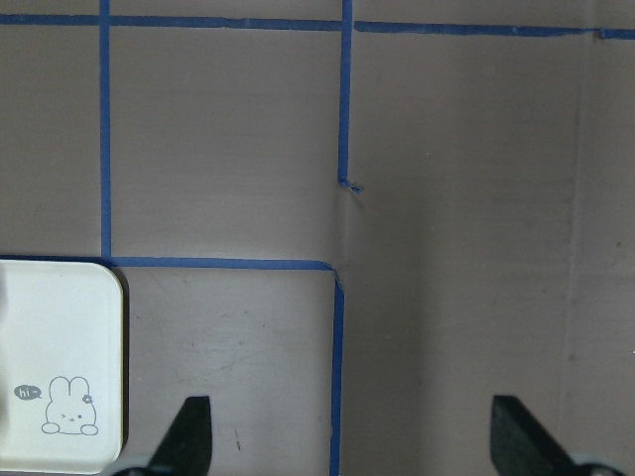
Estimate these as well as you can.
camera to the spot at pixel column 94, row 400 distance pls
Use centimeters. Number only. 48.2
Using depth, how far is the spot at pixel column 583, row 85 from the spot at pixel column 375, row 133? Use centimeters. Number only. 21.6
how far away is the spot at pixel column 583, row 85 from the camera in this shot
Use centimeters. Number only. 46.4
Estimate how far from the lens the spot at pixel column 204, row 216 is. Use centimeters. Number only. 47.1
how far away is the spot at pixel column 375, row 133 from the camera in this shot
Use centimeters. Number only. 46.6
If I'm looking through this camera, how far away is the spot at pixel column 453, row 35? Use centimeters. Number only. 46.0
